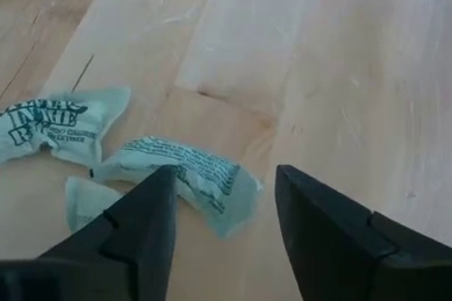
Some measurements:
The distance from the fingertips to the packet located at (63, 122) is 63 mm.
